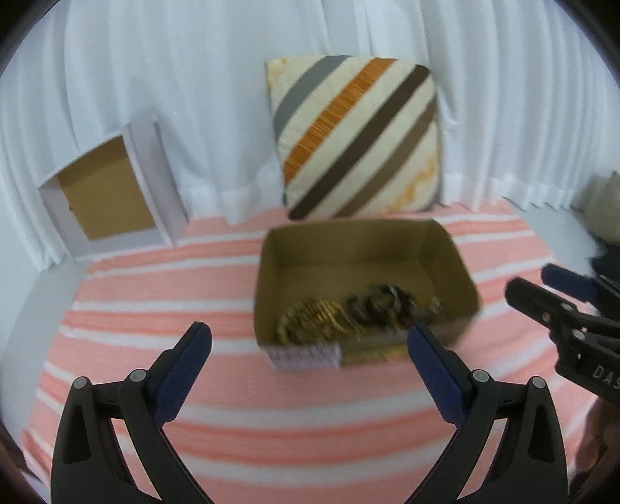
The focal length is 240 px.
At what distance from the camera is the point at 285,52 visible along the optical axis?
0.371 metres

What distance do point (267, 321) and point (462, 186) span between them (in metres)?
0.599

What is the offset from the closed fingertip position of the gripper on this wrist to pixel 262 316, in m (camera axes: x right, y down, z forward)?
(-0.055, 0.040, 0.153)

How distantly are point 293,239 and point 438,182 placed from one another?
0.409m

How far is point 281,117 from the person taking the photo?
16.99 inches

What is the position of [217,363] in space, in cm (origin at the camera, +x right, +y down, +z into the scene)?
(-13.1, 15.6, 30.2)

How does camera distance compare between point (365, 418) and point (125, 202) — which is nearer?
point (365, 418)

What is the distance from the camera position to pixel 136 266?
0.471 meters

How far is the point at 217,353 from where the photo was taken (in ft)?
1.035

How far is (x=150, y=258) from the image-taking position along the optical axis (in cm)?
48.9

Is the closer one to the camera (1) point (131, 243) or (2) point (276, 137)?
(2) point (276, 137)

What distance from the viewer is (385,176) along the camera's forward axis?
18.65 inches

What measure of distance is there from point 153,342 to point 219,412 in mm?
175

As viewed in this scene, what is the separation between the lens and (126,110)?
0.367 metres

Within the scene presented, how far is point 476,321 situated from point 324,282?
0.898ft

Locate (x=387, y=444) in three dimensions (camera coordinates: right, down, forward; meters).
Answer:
(0.095, 0.223, 0.206)

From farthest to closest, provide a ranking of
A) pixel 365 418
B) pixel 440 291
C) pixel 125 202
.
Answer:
pixel 125 202
pixel 440 291
pixel 365 418

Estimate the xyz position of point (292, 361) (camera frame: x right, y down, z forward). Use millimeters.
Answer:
(-18, 126, 265)

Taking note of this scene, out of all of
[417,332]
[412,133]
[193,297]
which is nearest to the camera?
[417,332]

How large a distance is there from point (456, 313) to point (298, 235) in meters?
0.277

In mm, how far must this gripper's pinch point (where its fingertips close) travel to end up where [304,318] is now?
224

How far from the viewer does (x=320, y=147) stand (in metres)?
0.443

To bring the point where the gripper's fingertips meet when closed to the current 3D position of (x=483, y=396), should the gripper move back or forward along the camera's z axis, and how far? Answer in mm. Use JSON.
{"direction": "back", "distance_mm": 79}

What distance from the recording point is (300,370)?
0.287 m

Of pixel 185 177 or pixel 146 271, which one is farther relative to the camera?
pixel 185 177

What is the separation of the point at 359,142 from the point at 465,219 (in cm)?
34.5

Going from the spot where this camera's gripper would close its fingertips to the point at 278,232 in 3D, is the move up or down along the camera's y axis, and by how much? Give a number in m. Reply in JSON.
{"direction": "up", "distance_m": 0.072}
